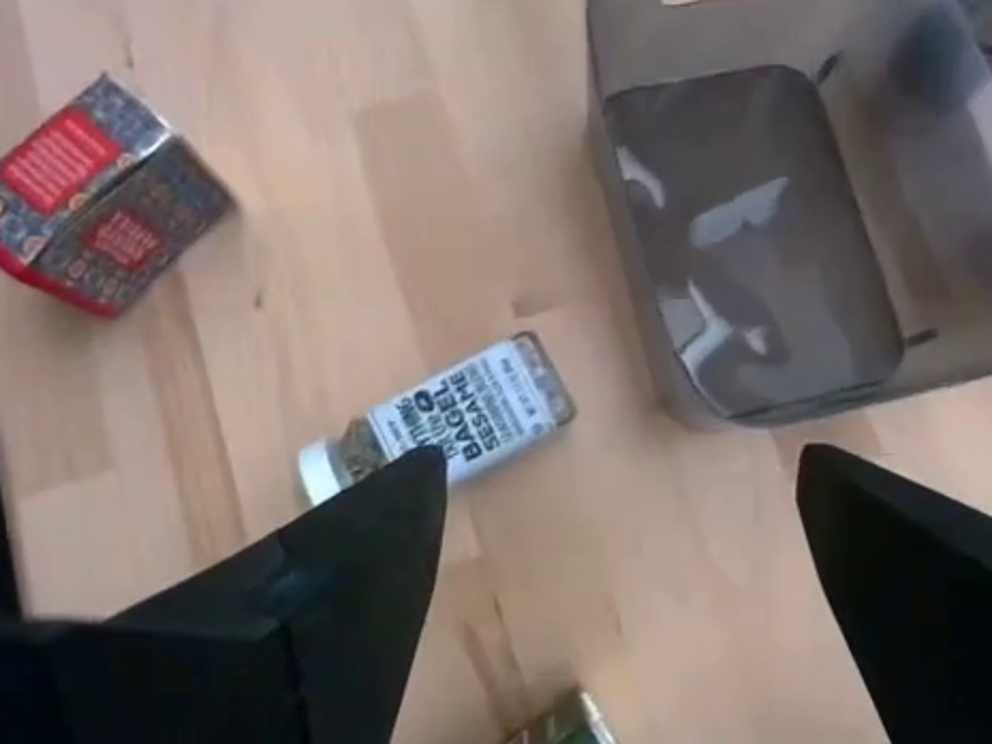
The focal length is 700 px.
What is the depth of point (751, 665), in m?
0.298
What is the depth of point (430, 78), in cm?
35.1
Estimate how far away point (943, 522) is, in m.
0.079
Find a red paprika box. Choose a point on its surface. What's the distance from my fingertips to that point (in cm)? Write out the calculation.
Where the fingertips would meet: pixel (633, 480), depth: about 10.9 cm
Red paprika box: pixel (97, 199), depth: about 26.2 cm
Forward = object depth - fingertip depth = 26.2 - 10.9 = 15.3 cm
Right of the fingertips: about -19.0 cm
Down from the fingertips: about -8.1 cm
Distance = sqrt(forward^2 + right^2 + down^2) = sqrt(15.3^2 + (-19.0)^2 + (-8.1)^2) = 25.7 cm
